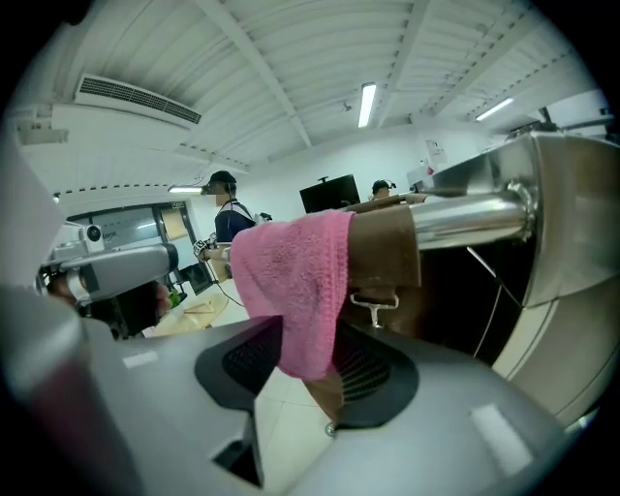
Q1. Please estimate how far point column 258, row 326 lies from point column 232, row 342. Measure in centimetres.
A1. Approximately 2.1 centimeters.

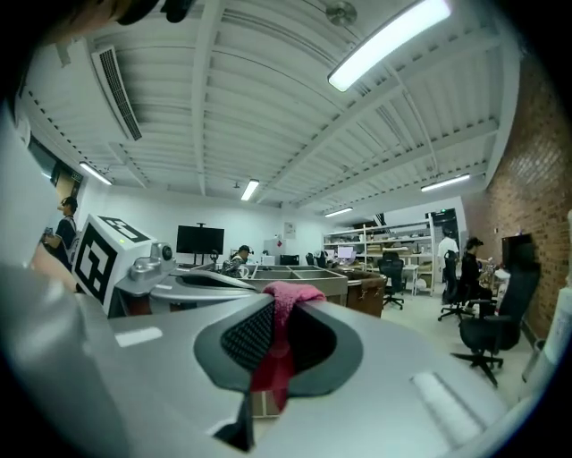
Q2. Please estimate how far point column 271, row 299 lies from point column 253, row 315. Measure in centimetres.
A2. Approximately 2.1 centimeters.

